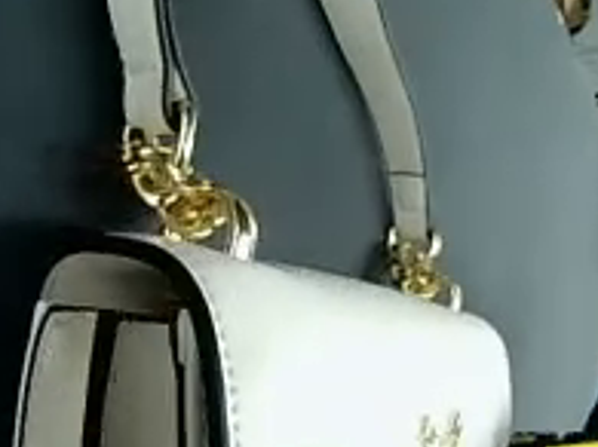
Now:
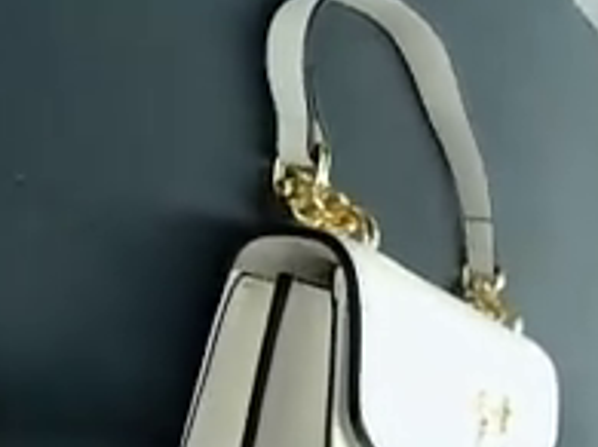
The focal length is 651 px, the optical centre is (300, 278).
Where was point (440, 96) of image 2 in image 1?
[351, 14]
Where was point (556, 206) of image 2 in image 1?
[487, 146]
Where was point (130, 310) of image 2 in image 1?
out of view
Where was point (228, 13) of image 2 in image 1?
out of view
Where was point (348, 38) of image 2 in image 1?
out of view
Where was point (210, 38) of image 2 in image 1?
out of view
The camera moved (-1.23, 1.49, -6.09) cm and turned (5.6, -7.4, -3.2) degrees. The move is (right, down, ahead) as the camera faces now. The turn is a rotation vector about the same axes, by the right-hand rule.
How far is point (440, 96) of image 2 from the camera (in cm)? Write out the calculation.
Match in image 1: (351, 14)
Lens distortion: too large to triangulate
Depth ≈ 28.9 cm
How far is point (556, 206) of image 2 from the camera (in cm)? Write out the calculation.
Match in image 1: (487, 146)
Lens distortion: too large to triangulate
Depth ≈ 46.5 cm
